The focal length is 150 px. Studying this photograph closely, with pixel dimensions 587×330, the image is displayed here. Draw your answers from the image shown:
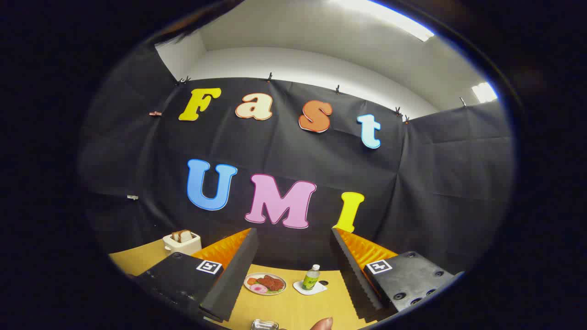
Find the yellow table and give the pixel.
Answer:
(293, 307)

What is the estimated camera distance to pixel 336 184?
2.526 ft

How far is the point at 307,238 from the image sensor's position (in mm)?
732

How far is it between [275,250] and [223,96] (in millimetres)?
1094

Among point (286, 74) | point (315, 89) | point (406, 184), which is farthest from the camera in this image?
point (286, 74)

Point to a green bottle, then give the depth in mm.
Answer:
[311,277], 459 mm

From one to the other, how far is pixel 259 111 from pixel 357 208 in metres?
0.85

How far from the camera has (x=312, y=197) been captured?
2.464 feet

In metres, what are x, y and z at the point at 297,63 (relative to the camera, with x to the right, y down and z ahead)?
(0.003, -1.448, 1.317)

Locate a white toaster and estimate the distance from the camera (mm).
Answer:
(182, 242), 489 mm

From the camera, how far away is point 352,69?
142.4 centimetres

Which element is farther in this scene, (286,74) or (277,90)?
(286,74)

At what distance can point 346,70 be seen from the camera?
4.602 ft

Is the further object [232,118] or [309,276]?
[232,118]

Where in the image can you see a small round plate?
(265, 283)

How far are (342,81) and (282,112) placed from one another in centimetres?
114.2

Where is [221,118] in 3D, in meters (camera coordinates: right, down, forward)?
(-0.439, -0.352, 0.742)

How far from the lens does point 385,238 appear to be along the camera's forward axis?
74.7cm

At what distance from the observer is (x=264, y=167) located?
2.428ft

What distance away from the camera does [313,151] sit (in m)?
0.77

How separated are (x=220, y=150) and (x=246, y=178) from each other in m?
0.23
